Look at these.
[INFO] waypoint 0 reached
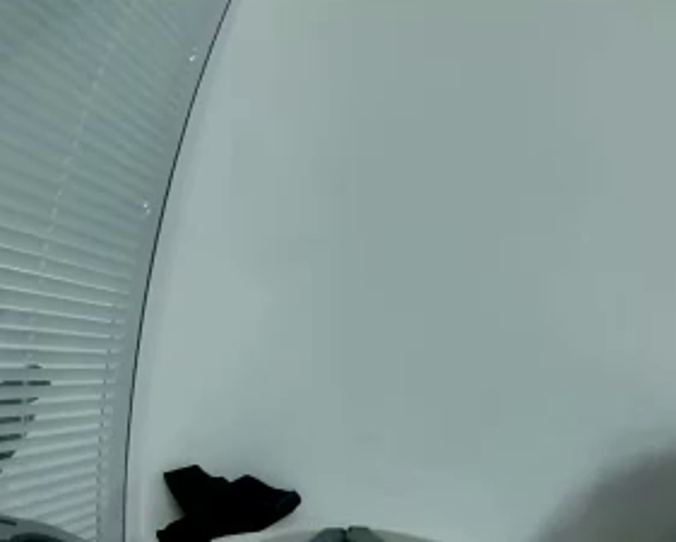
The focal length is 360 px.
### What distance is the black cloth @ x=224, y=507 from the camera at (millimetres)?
571mm

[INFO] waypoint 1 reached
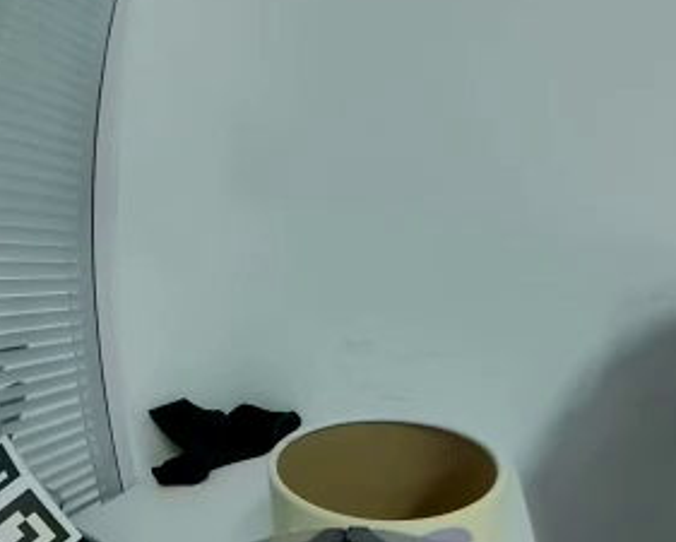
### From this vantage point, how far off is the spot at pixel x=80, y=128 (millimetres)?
477mm

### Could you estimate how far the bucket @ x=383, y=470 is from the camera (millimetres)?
322mm

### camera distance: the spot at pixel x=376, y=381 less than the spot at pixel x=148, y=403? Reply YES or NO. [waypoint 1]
NO

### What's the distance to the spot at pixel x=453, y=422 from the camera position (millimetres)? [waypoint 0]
598mm

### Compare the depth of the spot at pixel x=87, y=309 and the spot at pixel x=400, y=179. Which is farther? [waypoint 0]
the spot at pixel x=400, y=179

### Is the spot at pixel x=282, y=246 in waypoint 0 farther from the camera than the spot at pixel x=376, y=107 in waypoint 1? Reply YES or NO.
YES

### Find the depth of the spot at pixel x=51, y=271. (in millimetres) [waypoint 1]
436mm

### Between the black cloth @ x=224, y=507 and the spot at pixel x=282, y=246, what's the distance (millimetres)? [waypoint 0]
543mm

